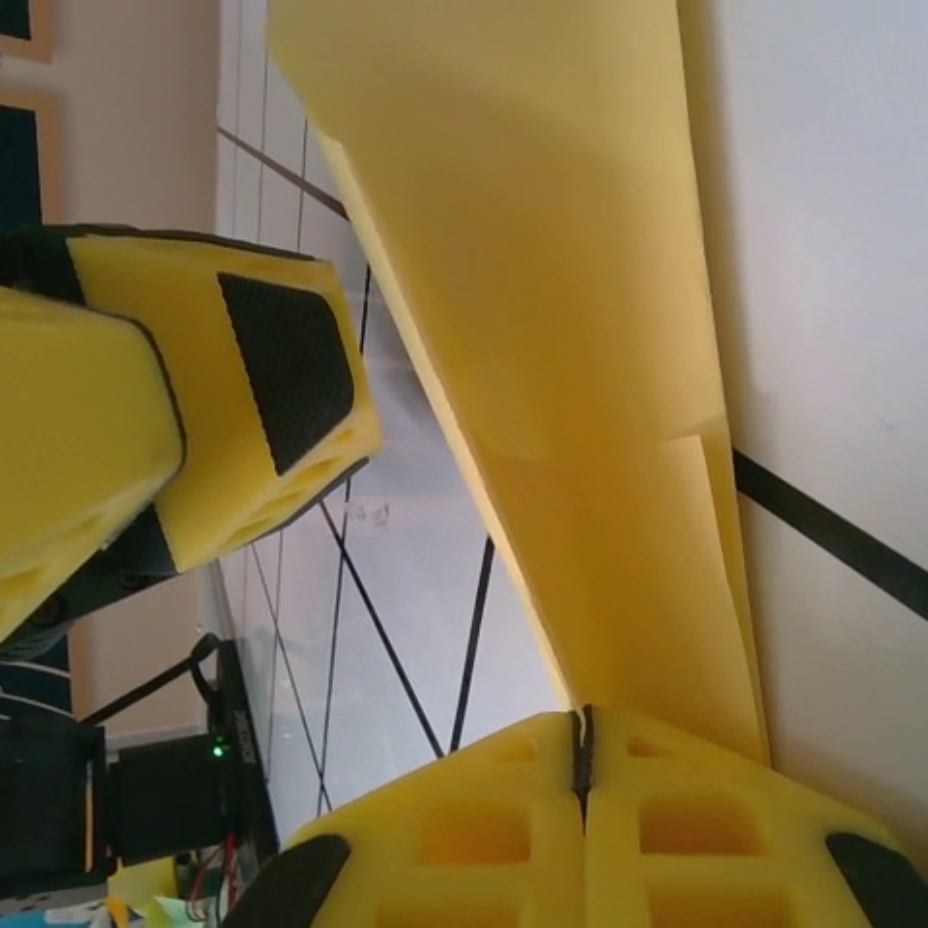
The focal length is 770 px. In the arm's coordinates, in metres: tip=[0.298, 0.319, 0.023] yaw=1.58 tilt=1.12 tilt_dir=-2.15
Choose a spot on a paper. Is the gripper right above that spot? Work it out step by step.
Paper: pixel (530, 252)
Spot straight below the gripper: (667, 737)
Offset right in the image ≈ -0.004 m
Offset up in the image ≈ 0.064 m
Image right, in the arm's axes = (cos(yaw), sin(yaw)) = (cos(1.58), sin(1.58)) = (-0.009, 1.000)
Image up, in the arm's axes = (-sin(yaw), cos(yaw)) = (-1.000, -0.009)
Move = offset right × image right + offset up × image up = -0.004 × (-0.009, 1.000) + 0.064 × (-1.000, -0.009) = (-0.064, -0.005) m
Target = tip + move = (0.298, 0.319) + (-0.064, -0.005) = (0.234, 0.314) m
Length of the move = √((-0.064)² + (-0.005)²) = 0.064 m
Lined up (within 0.02 m)? 0.064 ≥ 0.02, so no
